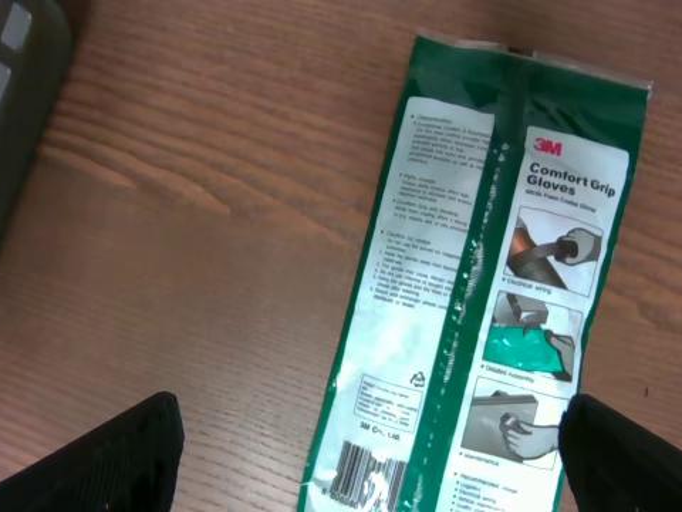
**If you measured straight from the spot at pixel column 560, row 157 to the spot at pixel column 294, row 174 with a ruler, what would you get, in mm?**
Approximately 151 mm

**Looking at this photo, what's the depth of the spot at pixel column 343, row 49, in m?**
Approximately 0.276 m

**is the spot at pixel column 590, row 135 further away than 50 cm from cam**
No

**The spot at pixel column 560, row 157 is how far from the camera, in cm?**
Approximately 24.7 cm

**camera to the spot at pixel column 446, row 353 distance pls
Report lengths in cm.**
Approximately 24.4 cm

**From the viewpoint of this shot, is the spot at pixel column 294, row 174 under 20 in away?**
Yes

